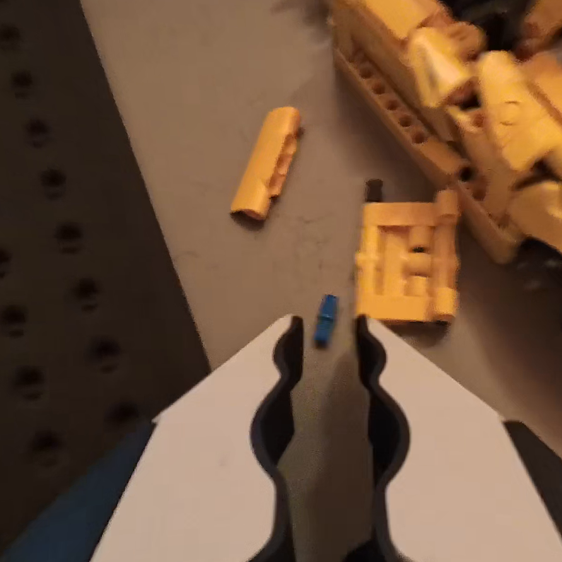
(1) Camera-wise, pixel (108, 318) or pixel (444, 454), which is closer?
Options: pixel (444, 454) | pixel (108, 318)
Solution: pixel (444, 454)
(2) What's the z-distance of pixel (161, 215) from the camera?
Options: 201 millimeters | 432 millimeters
Solution: 201 millimeters
(3) Guess how far pixel (5, 183) is from the lens.
Options: 400 millimeters | 276 millimeters | 191 millimeters | 132 millimeters
Solution: 191 millimeters
(4) Guess how far pixel (57, 306) is from the lens.
Options: 78 millimeters | 170 millimeters
Solution: 170 millimeters
(5) In three-dimensional space, how far apart are pixel (351, 442) and pixel (108, 318)?
Options: 86 millimeters | 41 millimeters
Solution: 86 millimeters
